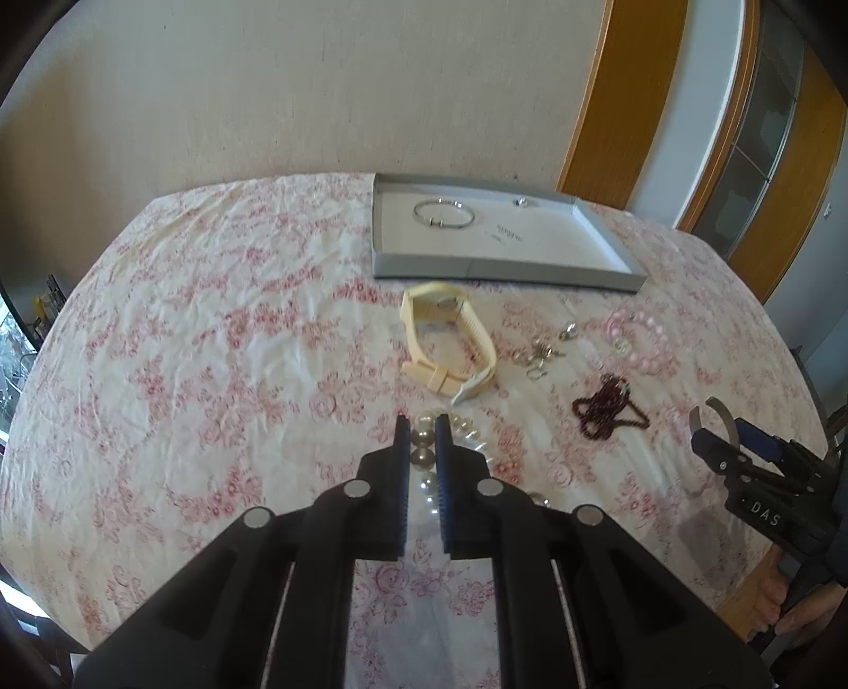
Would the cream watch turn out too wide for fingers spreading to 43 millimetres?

Yes

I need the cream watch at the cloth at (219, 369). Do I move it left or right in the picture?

left

